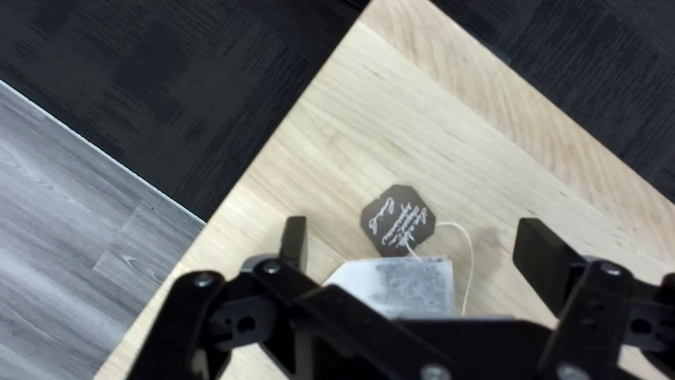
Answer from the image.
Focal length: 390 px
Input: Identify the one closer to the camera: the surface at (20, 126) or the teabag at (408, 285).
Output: The teabag at (408, 285).
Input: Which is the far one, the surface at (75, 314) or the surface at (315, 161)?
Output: The surface at (75, 314).
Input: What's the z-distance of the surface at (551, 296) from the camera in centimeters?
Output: ~13.4 cm.
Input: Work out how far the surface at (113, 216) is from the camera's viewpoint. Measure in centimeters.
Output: ~98.4 cm.
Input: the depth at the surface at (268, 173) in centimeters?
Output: ~16.3 cm.
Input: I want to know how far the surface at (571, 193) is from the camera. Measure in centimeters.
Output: ~17.2 cm.
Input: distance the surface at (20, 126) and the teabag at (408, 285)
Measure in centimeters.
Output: ~114.4 cm.
